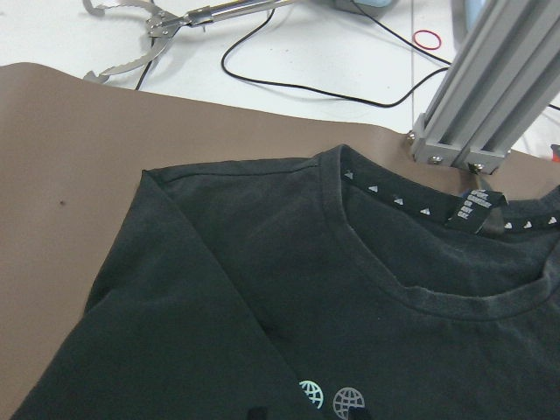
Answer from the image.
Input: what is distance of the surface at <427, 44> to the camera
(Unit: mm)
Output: approx. 577 millimetres
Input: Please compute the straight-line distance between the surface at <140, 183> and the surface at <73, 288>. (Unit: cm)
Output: approx. 8.2 centimetres
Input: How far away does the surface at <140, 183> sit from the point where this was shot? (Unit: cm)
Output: approx. 28.9 centimetres
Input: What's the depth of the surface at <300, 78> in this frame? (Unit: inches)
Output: approx. 20.6 inches
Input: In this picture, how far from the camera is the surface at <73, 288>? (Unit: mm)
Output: approx. 253 millimetres
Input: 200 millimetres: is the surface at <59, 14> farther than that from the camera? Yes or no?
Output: yes
